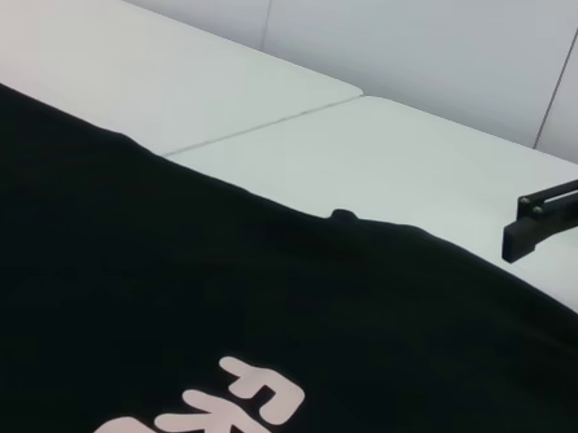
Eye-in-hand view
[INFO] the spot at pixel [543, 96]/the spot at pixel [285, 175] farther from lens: the spot at pixel [543, 96]
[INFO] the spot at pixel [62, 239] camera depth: 45.9 centimetres
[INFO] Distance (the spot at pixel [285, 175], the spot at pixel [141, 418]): 32.7 centimetres
